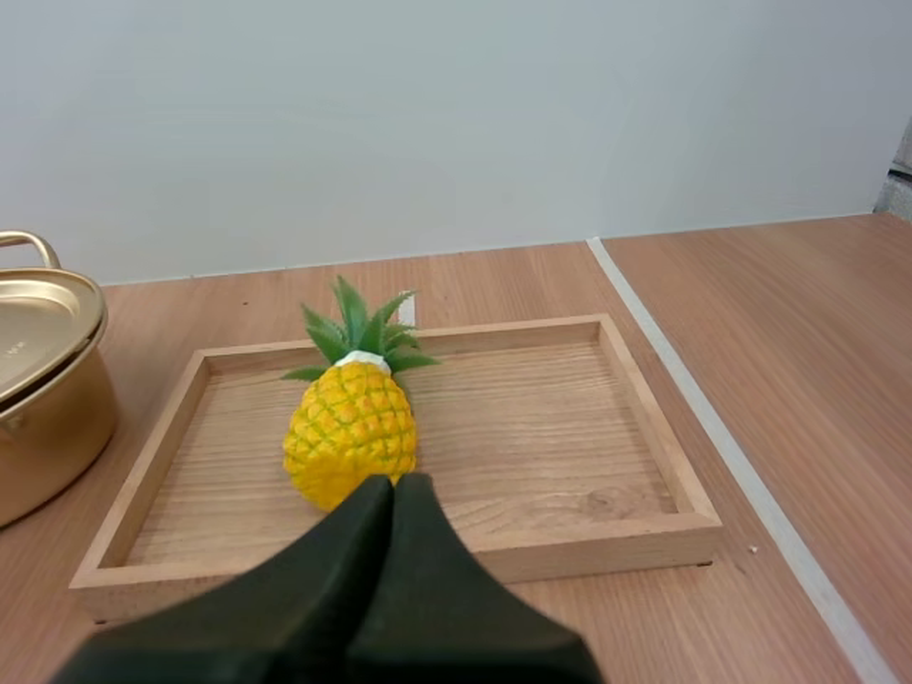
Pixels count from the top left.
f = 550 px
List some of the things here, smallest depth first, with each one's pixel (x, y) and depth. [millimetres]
yellow toy pineapple: [354, 422]; 222 mm
gold metal pot: [57, 406]; 264 mm
wooden tray: [546, 448]; 278 mm

